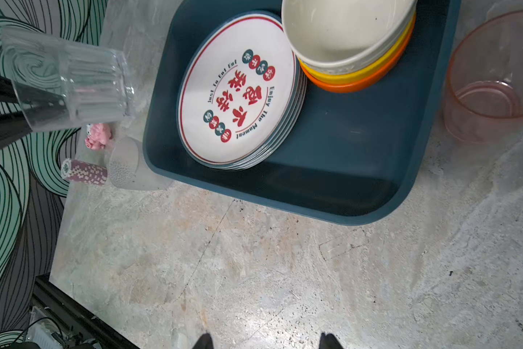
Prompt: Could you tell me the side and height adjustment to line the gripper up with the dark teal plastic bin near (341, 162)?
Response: Right 9 cm; up 0 cm

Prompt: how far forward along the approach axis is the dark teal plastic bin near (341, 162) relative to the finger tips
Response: Roughly 22 cm

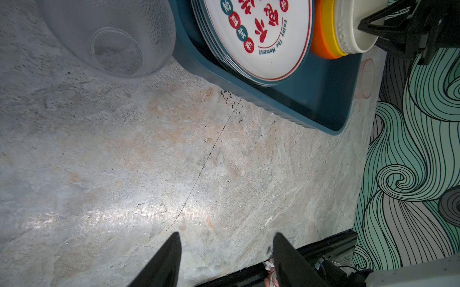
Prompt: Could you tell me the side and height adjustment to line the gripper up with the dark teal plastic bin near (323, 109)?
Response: Right 21 cm; up 0 cm

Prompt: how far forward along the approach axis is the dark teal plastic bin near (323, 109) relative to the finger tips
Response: Roughly 28 cm

